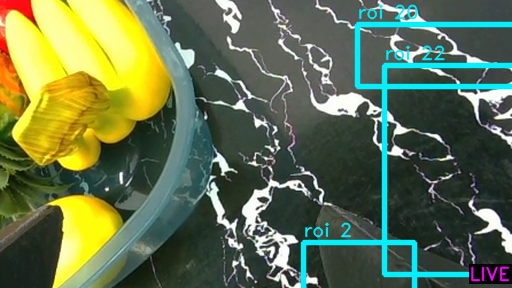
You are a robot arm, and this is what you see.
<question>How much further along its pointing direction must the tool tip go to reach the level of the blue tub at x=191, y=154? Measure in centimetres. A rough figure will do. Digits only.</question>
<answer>7</answer>
